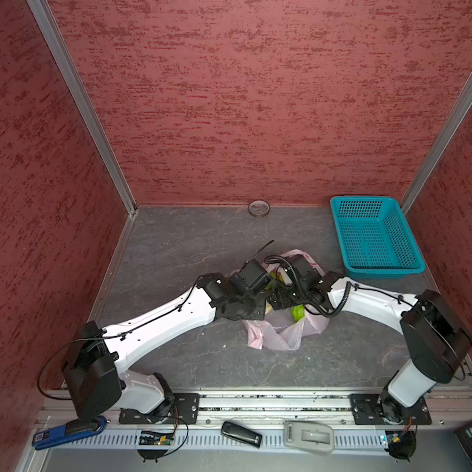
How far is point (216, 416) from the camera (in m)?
0.74
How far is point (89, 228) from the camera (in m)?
0.97
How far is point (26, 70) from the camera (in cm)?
70.3
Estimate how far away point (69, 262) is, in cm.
85.4
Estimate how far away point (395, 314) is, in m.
0.51
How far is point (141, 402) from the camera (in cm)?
59.2
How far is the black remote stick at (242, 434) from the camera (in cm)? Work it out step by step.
Physical size ≈ 10.5 cm
Edge pixels: (222, 426), (261, 442)
Size in pixels = sqrt((261 - 222)^2 + (442 - 426)^2) = 42 px
Focal length ≈ 280 px
Distance = focal length * physical size / size in pixels = 280 * 10.5 / 42 = 70.0 cm
